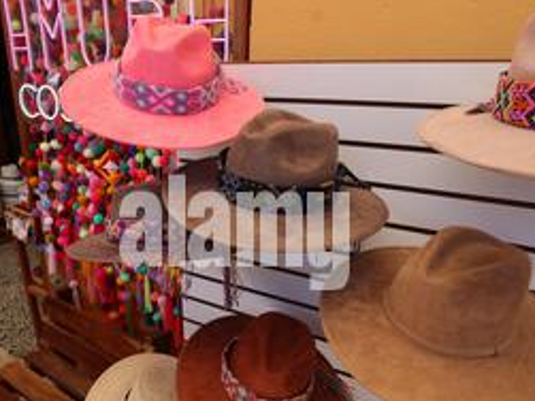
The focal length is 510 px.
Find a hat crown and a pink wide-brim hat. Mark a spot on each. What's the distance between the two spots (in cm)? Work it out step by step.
Hat crown: at (461, 293), depth ≈ 71.5 cm
Pink wide-brim hat: at (160, 90), depth ≈ 85.3 cm
Difference in the image plane ≈ 55.3 cm
Depth difference = 85.3 − 71.5 = 13.8 cm
Total distance = √(difference in the image plane² + depth difference²) = √(55.3² + 13.8²) = 57.0 cm
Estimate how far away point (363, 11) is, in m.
1.02
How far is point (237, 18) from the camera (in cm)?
115.0
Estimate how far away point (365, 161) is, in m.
1.06
